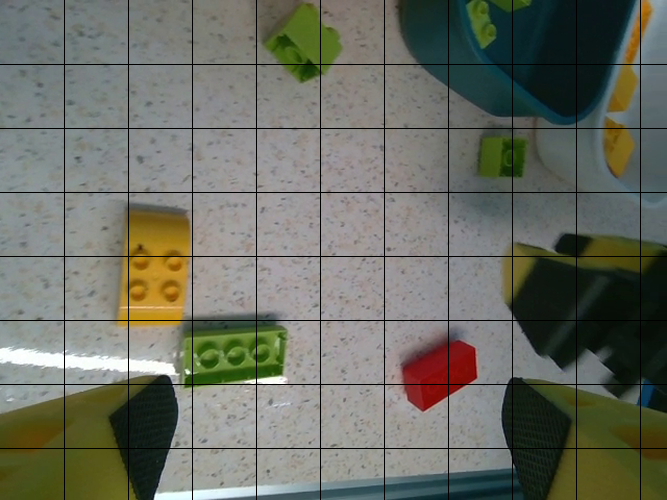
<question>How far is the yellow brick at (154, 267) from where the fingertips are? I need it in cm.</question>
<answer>About 15 centimeters</answer>
